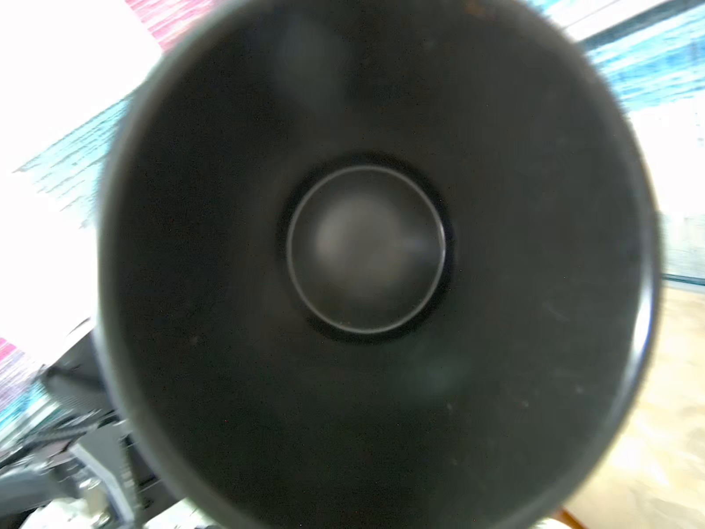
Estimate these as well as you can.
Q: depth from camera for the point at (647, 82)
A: Approximately 32.1 centimetres.
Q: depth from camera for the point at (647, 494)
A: Approximately 29.8 centimetres.
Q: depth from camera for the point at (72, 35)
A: Approximately 55.5 centimetres.
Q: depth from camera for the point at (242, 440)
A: Approximately 7.2 centimetres.
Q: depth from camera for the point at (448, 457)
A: Approximately 7.6 centimetres.
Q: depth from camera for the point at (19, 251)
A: Approximately 57.5 centimetres.
